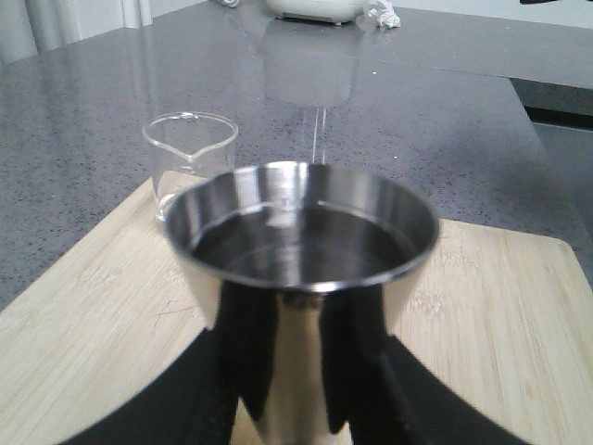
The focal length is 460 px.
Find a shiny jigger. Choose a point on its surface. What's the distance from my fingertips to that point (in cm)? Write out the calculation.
Where the fingertips would meet: pixel (295, 333), depth: about 11.6 cm
Shiny jigger: pixel (301, 257), depth: about 10.1 cm
Forward = object depth - fingertip depth = 10.1 - 11.6 = -1.5 cm
Right of the fingertips: about 0.1 cm
Down from the fingertips: about -2.1 cm
Distance = sqrt(forward^2 + right^2 + down^2) = sqrt((-1.5)^2 + 0.1^2 + (-2.1)^2) = 2.6 cm
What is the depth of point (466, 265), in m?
0.263
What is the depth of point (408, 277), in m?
0.067
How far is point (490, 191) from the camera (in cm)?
37.8
